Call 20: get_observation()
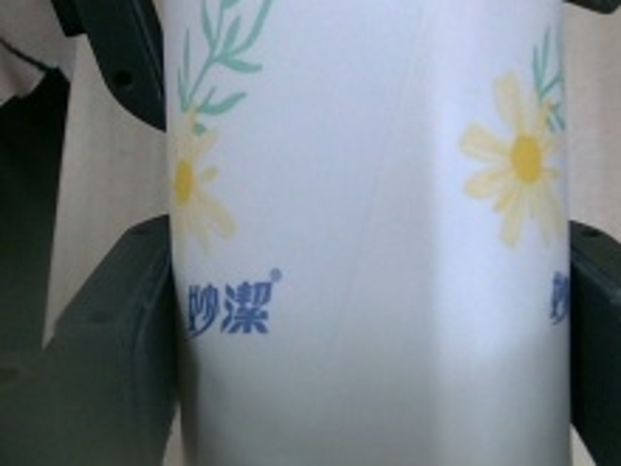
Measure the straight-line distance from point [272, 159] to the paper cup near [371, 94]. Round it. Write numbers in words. one centimetre
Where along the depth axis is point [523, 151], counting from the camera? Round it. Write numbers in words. six centimetres
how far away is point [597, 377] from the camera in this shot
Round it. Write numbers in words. seven centimetres
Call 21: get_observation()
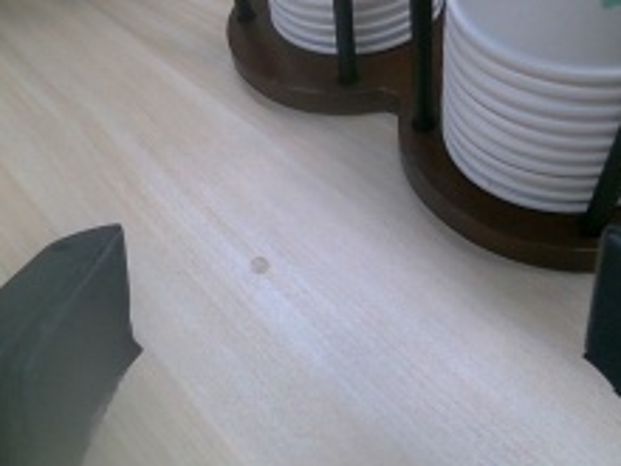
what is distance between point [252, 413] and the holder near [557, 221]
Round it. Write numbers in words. ten centimetres
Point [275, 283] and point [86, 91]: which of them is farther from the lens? point [86, 91]
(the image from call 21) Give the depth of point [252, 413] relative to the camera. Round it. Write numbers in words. seventeen centimetres
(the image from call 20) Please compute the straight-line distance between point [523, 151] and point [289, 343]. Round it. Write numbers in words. three centimetres
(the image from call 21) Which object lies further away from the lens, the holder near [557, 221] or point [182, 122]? point [182, 122]
